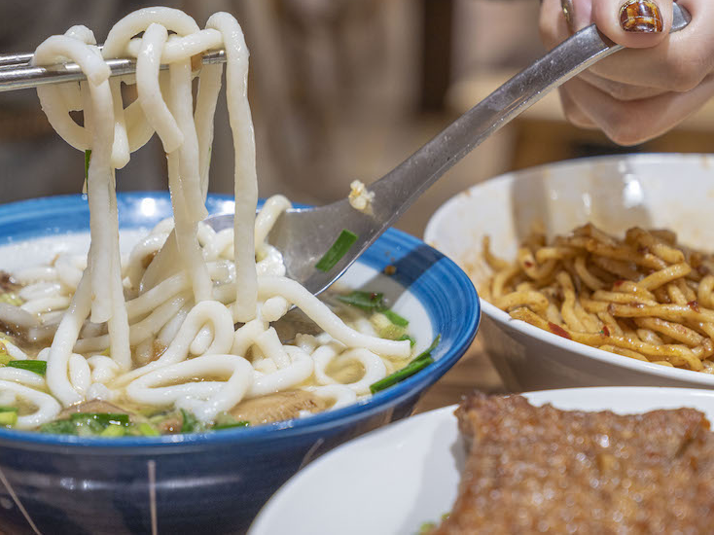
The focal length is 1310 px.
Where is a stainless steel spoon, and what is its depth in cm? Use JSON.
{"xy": [424, 163], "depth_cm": 38.6}
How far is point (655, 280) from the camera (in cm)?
40.9
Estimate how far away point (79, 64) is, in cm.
33.9
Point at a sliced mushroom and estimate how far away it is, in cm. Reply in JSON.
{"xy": [276, 407], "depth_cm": 33.3}
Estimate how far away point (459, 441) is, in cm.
30.4
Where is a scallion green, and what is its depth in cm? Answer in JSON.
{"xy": [407, 369], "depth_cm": 33.3}
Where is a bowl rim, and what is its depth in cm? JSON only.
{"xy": [131, 444], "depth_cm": 28.4}
